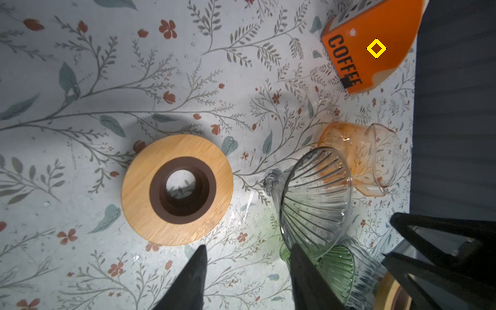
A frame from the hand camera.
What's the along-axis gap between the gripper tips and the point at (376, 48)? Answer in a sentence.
Along the gripper's pointing direction, the point at (376, 48) lies ahead of the fingertips by 212 millimetres.
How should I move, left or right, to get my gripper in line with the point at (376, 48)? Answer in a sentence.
To center on the point at (376, 48), the arm must translate right.
